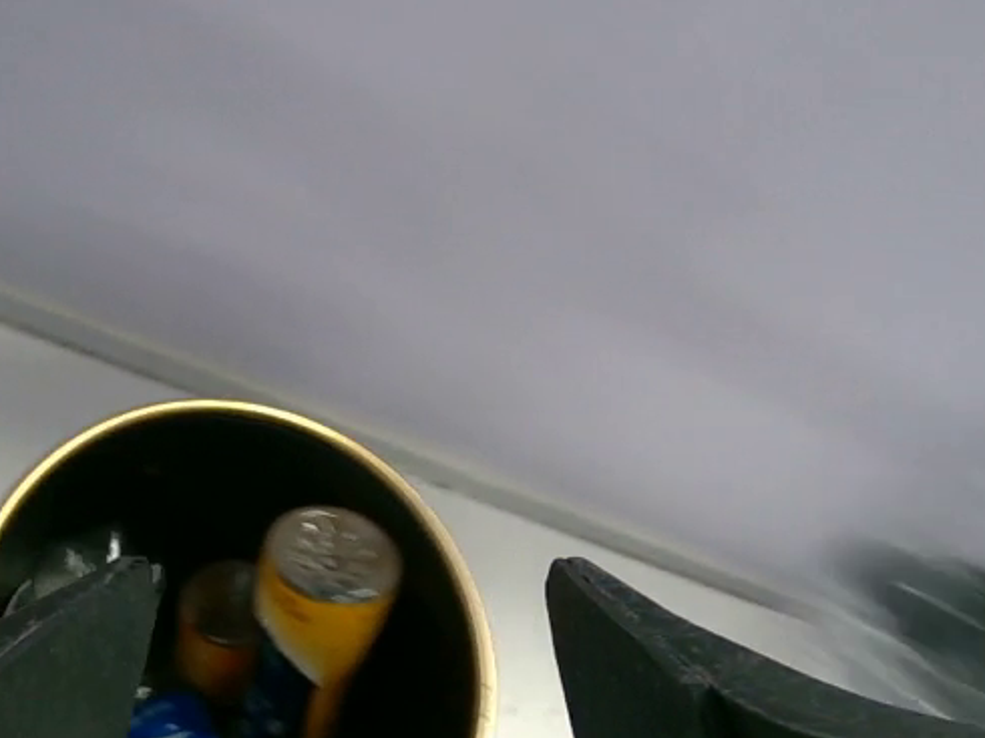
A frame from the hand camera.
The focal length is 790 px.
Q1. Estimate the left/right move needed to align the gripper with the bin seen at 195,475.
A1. 8.3 cm left

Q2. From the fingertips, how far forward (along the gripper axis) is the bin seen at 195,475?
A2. 16.7 cm

